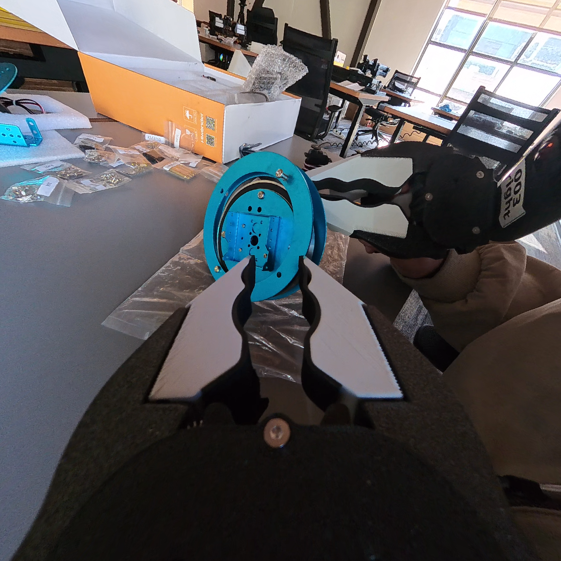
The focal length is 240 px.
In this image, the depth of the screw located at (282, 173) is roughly 0.16 meters.
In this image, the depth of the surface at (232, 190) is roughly 0.19 meters.
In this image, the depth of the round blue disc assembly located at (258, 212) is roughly 0.18 meters.
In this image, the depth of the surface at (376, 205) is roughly 0.18 meters.
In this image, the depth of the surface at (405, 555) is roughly 0.04 meters.
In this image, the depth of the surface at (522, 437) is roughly 0.16 meters.
